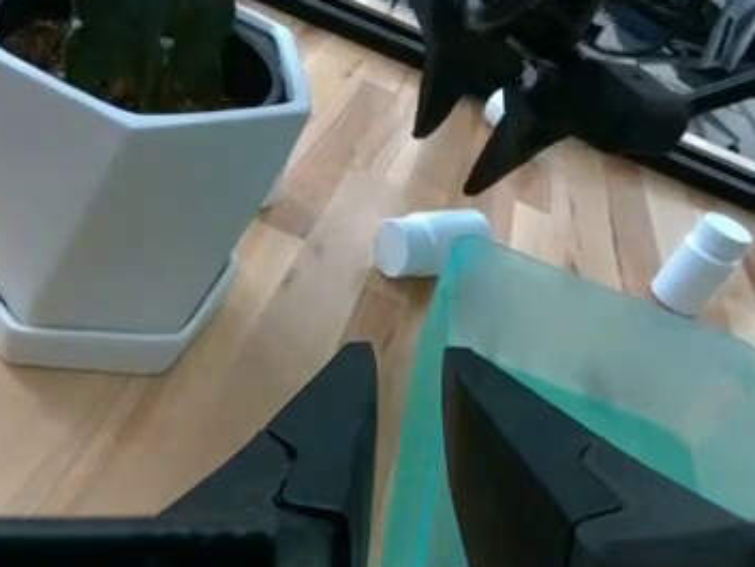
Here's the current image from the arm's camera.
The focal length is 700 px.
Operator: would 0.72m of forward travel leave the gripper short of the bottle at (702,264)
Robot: No.
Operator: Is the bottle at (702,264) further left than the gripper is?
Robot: No.
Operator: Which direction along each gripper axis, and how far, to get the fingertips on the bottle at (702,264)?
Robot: Right: 0.234m / down: 0.111m / forward: 0.360m.
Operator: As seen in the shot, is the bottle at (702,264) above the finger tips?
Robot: Yes.
